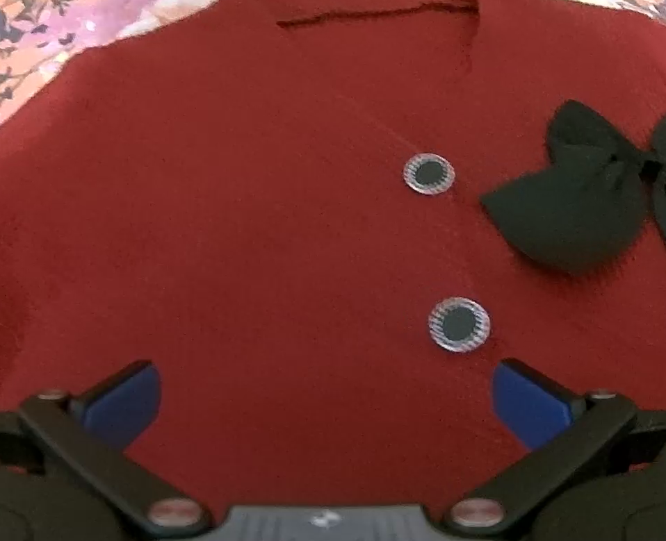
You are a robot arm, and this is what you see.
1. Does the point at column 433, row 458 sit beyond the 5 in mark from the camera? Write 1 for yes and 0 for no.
1
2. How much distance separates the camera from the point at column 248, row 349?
18.4 cm
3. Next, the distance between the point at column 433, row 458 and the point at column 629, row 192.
15.7 cm
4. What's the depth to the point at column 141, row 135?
23.2 cm
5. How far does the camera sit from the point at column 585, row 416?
8.3 cm
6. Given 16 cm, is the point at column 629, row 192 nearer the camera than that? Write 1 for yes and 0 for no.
0
